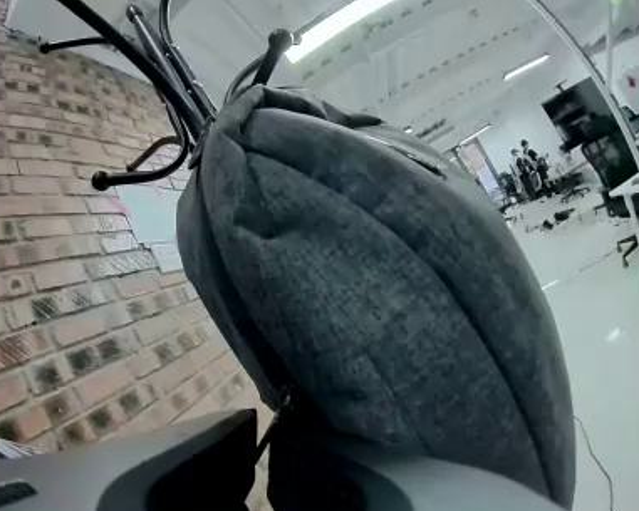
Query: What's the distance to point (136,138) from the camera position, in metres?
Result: About 0.790 metres.
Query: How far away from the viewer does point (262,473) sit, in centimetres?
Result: Approximately 55.1 centimetres.
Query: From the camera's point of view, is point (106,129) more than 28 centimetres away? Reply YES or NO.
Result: YES
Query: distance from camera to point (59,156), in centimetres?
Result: Somewhere near 45.8 centimetres.
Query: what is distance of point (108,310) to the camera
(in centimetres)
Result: About 42.8 centimetres.
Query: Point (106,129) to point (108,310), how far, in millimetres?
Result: It comes to 683 millimetres.
